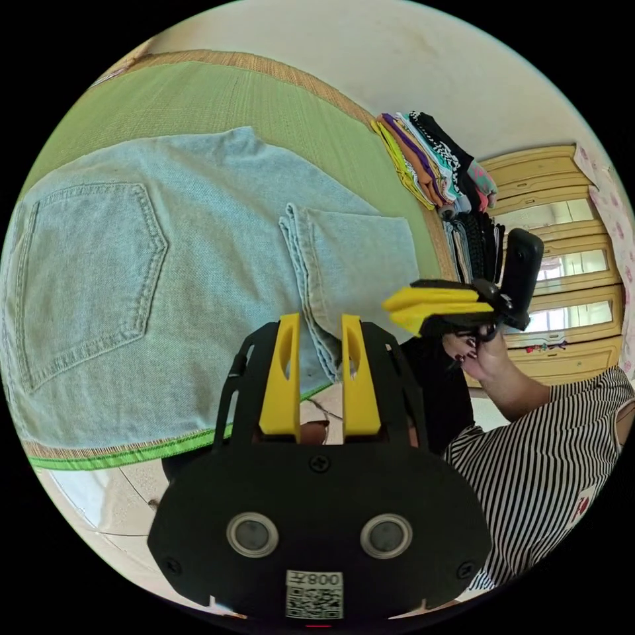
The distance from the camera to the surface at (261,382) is 0.077 m.
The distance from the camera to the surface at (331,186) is 0.303 m.
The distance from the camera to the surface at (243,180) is 0.210 m.
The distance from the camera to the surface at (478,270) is 0.858 m.
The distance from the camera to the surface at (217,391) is 0.160 m.
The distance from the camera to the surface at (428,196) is 0.680 m.
